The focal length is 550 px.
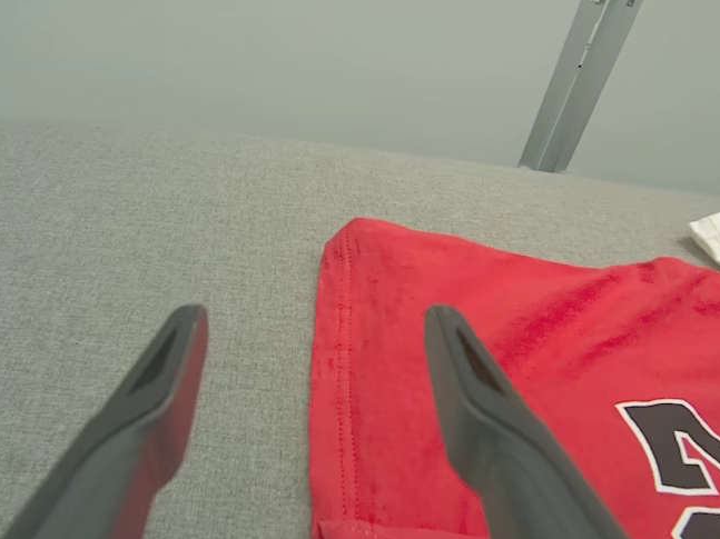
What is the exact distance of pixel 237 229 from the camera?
31.8cm

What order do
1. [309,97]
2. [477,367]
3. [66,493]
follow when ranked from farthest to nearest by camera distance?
[309,97]
[477,367]
[66,493]

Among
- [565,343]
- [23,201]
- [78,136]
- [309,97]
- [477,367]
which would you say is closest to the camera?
[477,367]

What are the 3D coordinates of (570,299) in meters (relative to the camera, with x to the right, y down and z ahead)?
(0.106, 0.016, 0.290)

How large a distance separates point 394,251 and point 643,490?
14.7 cm

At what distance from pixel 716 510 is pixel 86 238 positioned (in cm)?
32.1

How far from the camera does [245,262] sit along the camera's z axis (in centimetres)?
29.2

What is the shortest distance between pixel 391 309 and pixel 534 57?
607mm

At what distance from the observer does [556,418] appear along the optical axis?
0.240 m

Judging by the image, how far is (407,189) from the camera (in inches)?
15.82

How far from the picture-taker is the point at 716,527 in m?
0.215

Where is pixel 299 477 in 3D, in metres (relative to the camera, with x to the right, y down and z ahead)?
(-0.022, 0.078, 0.200)

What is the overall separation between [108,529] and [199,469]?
0.142m

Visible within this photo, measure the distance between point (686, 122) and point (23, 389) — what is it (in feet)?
2.914

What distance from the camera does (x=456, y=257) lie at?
290 mm

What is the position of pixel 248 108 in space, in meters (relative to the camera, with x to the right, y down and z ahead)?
(-0.154, -0.223, 0.746)

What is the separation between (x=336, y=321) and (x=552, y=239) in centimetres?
18.1

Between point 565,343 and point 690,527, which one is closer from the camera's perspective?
point 690,527

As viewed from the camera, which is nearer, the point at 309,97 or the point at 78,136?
the point at 78,136

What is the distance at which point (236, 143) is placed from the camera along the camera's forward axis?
43.2cm

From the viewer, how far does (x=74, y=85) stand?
2.305ft

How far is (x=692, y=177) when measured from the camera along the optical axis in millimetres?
868

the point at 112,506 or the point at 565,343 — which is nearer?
the point at 112,506
